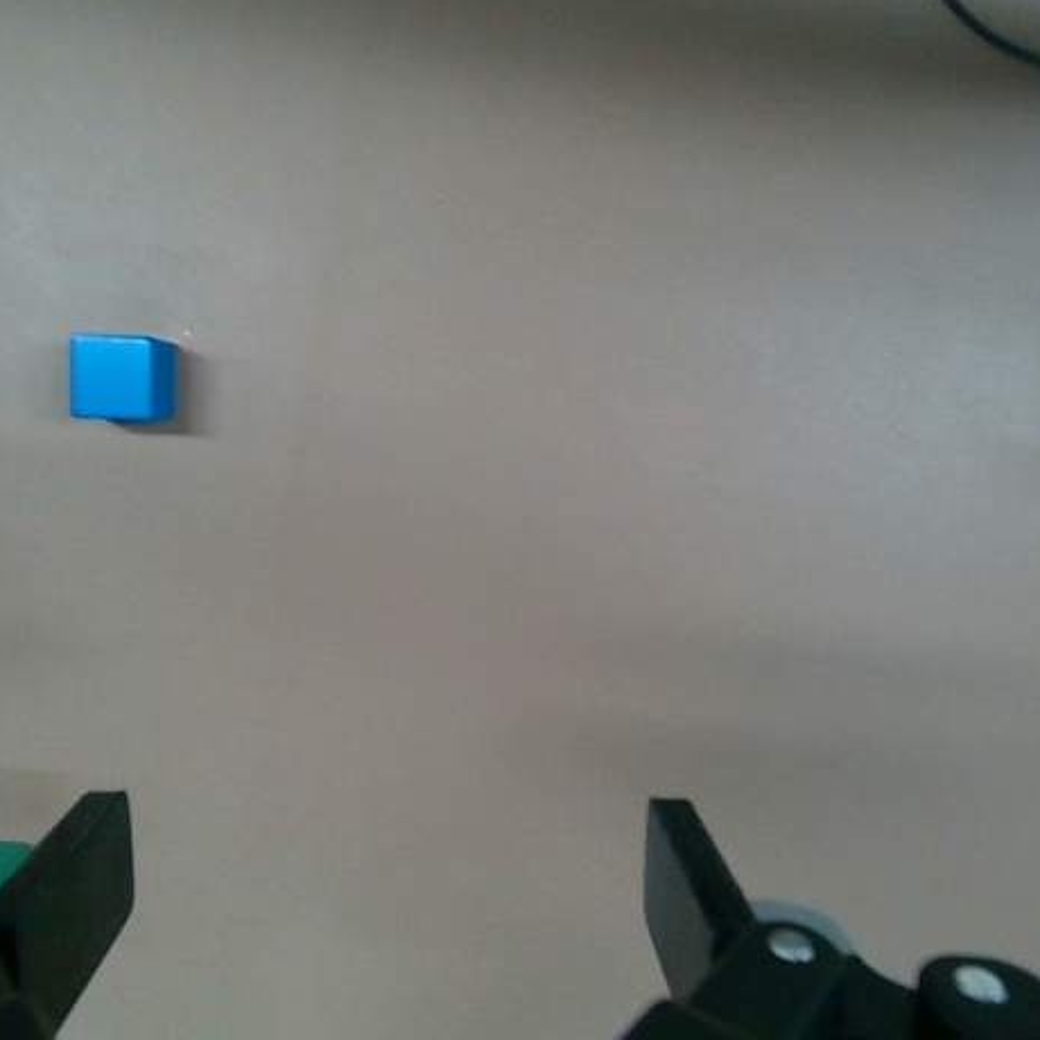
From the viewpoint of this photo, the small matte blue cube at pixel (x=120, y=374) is 52.0 centimetres away.
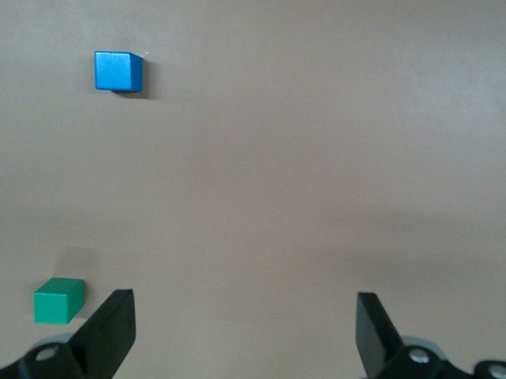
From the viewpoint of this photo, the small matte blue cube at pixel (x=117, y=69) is 50.0 centimetres away.
